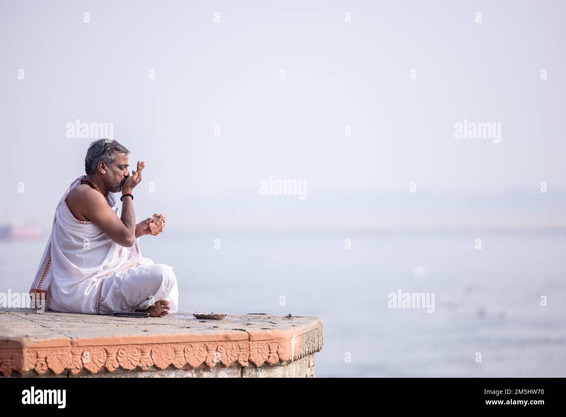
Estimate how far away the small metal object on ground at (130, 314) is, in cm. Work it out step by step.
Edge pixels: (112, 313), (149, 314)
True size ~ 26.5 cm
Apparent size = sqrt((149 - 112)**2 + (314 - 313)**2) = 37 px
Focal length ~ 690 px
Distance from the camera = focal length * true size / apparent size = 690 * 26.5 / 37 = 494.2 cm
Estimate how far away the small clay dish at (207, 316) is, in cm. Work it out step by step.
Edge pixels: (193, 316), (226, 316)
True size ~ 23.8 cm
Apparent size = 226 - 193 = 33 px
Distance from the camera = focal length * true size / apparent size = 690 * 23.8 / 33 = 497.6 cm
